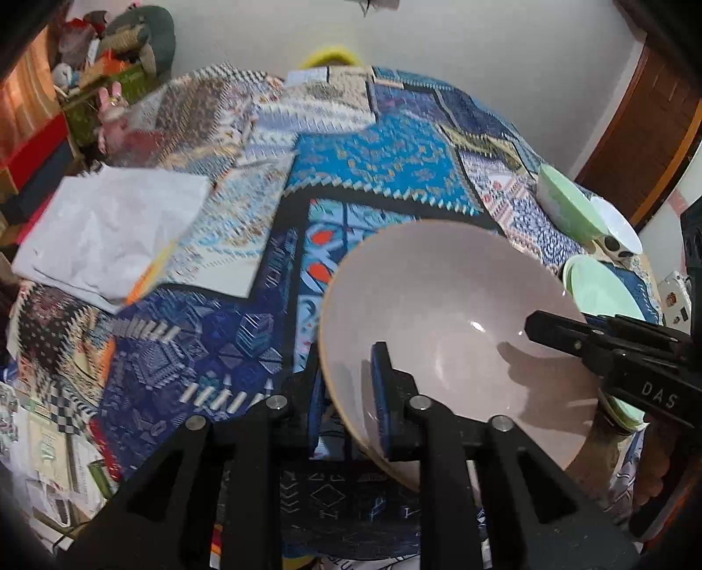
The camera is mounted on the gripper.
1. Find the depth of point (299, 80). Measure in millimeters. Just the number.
595
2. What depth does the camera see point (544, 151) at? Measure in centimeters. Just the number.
154.5
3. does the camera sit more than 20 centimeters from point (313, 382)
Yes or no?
no
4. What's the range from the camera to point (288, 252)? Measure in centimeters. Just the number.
18.9
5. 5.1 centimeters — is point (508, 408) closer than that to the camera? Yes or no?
no
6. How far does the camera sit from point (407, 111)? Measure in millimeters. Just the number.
426
